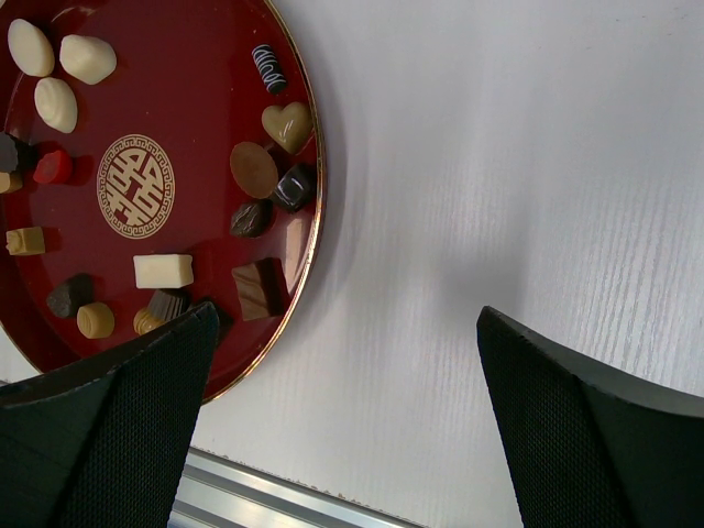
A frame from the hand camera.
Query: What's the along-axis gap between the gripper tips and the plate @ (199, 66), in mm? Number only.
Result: 180
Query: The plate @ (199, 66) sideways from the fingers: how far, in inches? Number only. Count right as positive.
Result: -3.7
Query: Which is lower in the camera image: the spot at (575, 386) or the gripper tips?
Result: the spot at (575, 386)
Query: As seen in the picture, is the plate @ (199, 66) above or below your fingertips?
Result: above
